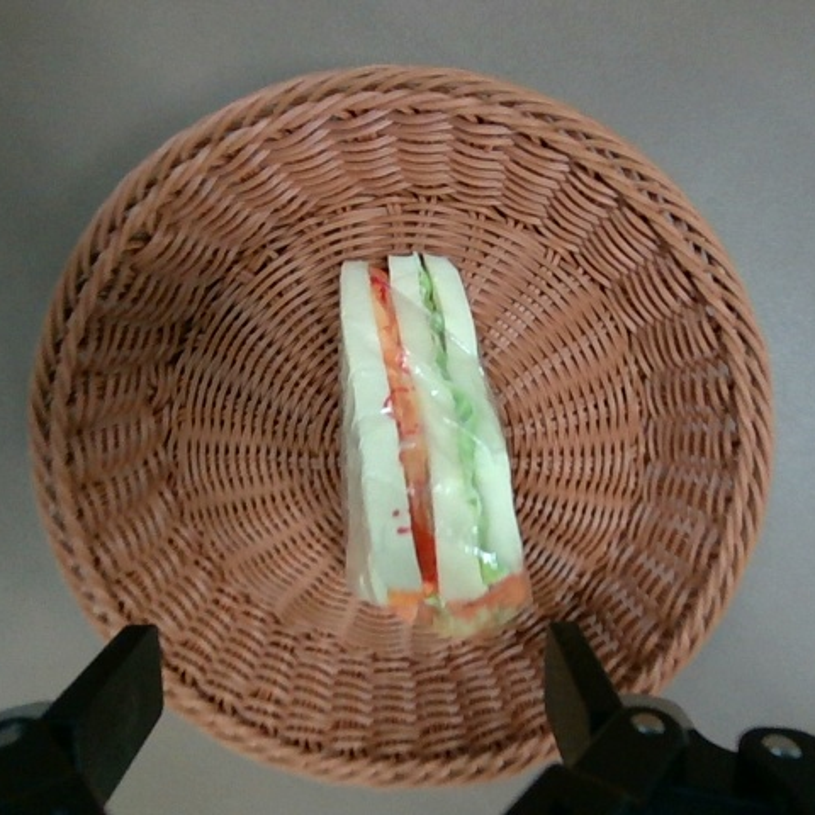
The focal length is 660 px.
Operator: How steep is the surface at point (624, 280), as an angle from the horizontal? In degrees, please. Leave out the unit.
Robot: 63
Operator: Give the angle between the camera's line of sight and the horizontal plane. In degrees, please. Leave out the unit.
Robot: 77
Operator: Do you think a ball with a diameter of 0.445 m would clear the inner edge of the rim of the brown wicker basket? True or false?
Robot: false
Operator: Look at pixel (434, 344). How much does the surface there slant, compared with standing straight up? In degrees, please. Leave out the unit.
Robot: 33
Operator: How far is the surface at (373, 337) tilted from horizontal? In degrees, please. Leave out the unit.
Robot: 49
